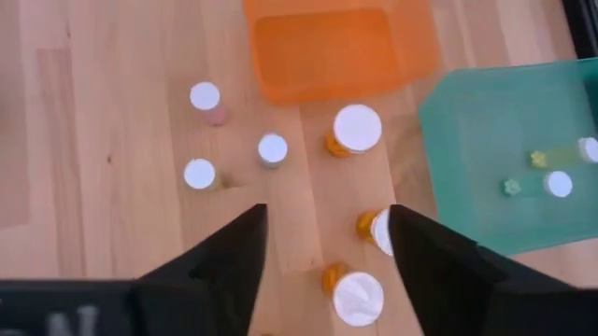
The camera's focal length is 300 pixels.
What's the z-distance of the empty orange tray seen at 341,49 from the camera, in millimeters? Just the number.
357
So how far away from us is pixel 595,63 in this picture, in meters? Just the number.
0.338
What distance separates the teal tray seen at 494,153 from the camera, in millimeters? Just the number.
357
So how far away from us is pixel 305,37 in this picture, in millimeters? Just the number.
353
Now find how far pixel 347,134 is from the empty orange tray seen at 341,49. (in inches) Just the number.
5.4
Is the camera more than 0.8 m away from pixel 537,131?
No.
